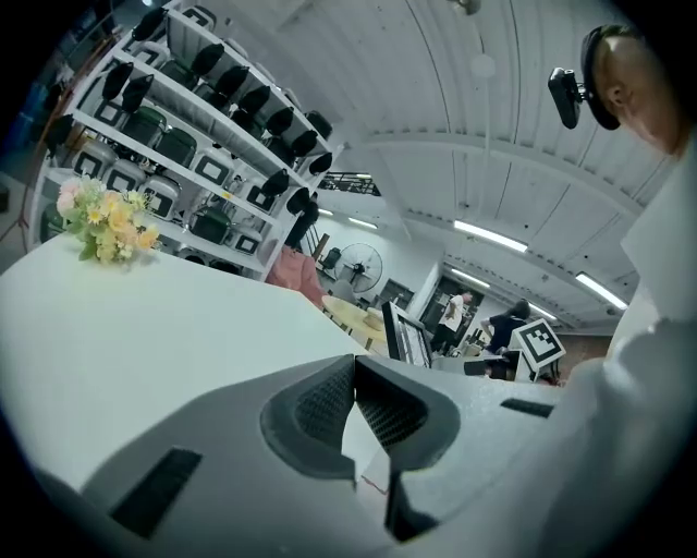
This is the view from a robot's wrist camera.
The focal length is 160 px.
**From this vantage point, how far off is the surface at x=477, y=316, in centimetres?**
Looks like 421.3 centimetres.

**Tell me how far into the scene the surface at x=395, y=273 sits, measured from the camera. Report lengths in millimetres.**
That's 4468 millimetres.

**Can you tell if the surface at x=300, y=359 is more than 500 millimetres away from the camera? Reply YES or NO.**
NO

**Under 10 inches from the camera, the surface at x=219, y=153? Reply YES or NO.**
NO

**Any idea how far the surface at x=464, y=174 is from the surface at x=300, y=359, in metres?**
I get 2.737 metres.

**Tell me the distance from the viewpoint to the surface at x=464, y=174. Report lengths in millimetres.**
That's 1793 millimetres.

